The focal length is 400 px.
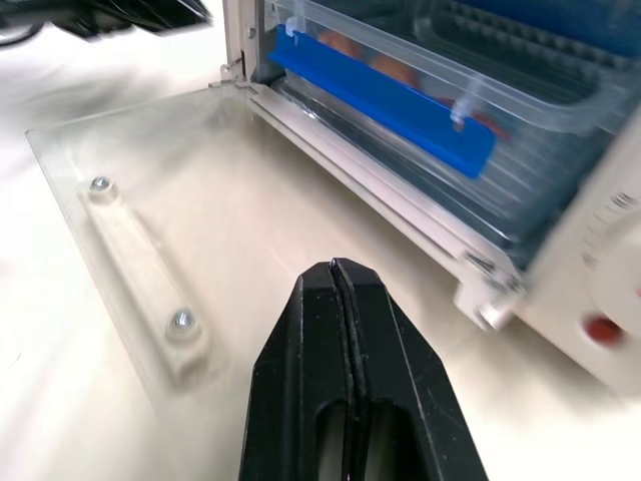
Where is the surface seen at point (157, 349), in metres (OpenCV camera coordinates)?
(-0.070, 0.050, 0.175)

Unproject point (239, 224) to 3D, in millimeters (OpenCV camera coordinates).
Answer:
(-45, -8, 237)

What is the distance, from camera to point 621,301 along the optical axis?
0.445ft

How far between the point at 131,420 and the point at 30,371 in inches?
2.21

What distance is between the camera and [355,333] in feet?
0.215

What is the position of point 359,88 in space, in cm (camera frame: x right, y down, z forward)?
(2.3, -8.0, 21.0)

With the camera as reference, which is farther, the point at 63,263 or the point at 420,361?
the point at 63,263

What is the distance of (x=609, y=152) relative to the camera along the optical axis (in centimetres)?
13.2

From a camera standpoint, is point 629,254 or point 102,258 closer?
point 629,254

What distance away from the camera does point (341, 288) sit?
7.7 cm

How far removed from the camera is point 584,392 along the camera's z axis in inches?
6.78

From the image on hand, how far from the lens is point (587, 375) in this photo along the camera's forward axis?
177 millimetres

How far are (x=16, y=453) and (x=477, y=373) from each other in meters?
0.193

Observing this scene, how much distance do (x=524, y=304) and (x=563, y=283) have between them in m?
0.025

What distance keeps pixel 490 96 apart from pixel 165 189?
19.1 cm

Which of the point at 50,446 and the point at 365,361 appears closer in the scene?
the point at 365,361

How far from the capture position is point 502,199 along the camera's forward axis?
197 mm

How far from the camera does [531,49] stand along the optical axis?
11.68 inches

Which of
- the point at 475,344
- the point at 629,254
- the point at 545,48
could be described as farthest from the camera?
the point at 545,48

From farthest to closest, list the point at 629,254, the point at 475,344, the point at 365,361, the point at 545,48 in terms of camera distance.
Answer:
the point at 545,48
the point at 475,344
the point at 629,254
the point at 365,361

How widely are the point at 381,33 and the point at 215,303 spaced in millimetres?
149

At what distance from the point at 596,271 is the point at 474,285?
48 millimetres

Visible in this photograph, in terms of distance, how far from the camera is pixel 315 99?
26.6 centimetres
